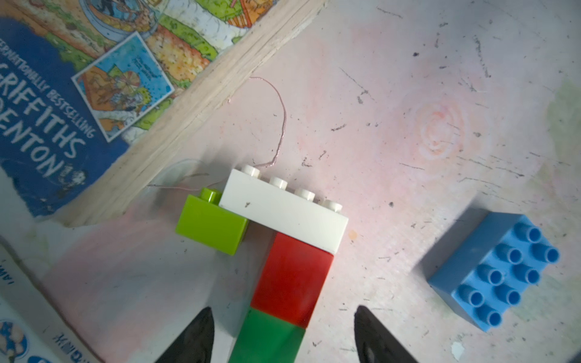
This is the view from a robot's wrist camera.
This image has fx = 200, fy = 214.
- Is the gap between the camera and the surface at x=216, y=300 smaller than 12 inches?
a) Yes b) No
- a)
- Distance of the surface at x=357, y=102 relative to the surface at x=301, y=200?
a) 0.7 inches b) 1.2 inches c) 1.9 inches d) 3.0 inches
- d)
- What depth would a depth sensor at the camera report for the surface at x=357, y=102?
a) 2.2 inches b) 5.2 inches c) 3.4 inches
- b)
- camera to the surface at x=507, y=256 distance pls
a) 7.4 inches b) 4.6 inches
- b)
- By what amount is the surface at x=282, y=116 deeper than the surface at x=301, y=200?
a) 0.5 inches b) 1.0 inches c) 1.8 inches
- b)
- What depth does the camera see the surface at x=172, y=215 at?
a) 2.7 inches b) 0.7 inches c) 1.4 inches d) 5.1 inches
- d)
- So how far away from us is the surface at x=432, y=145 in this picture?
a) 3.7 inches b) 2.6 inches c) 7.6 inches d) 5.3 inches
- d)
